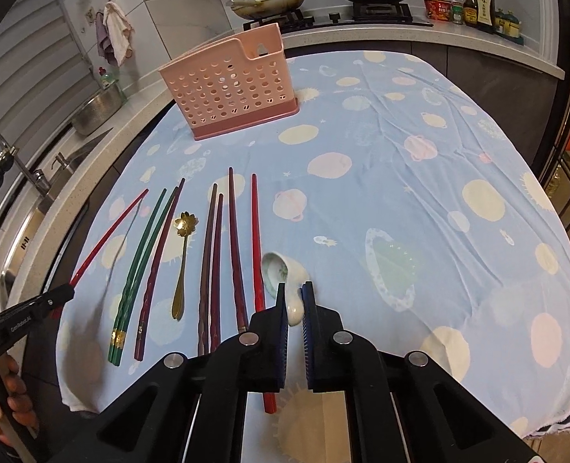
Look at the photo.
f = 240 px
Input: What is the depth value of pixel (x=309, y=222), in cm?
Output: About 21.9cm.
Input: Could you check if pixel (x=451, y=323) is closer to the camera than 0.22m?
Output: Yes.
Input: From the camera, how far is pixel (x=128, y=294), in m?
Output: About 0.227m.
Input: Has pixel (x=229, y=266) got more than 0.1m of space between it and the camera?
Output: Yes.
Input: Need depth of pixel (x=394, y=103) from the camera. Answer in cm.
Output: About 30.5cm.
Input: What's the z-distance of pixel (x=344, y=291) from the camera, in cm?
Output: About 17.4cm.
